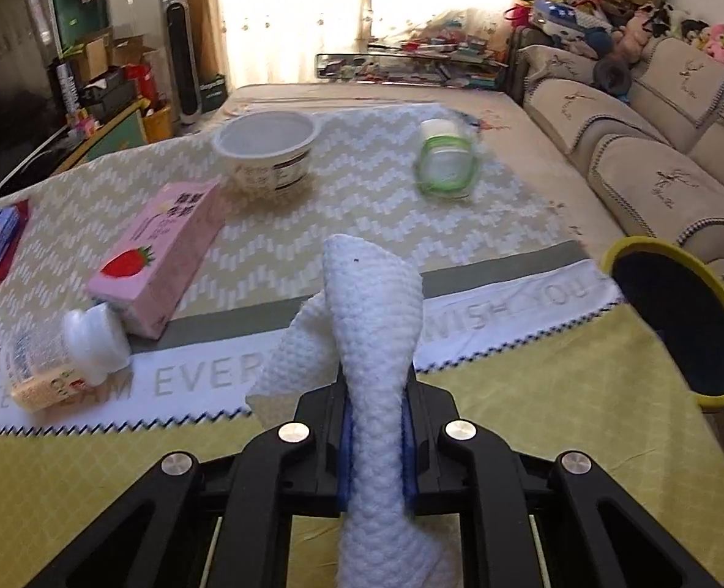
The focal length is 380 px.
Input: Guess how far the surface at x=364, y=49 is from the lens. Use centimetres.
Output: 227.2
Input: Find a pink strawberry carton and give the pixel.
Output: x=159, y=258
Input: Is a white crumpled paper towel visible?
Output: yes
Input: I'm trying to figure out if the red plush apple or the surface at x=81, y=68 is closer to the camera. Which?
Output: red plush apple not visible
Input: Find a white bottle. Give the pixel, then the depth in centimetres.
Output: x=61, y=356, 15.5 centimetres
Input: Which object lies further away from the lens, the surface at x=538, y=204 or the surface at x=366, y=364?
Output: surface at x=538, y=204
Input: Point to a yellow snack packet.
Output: not visible
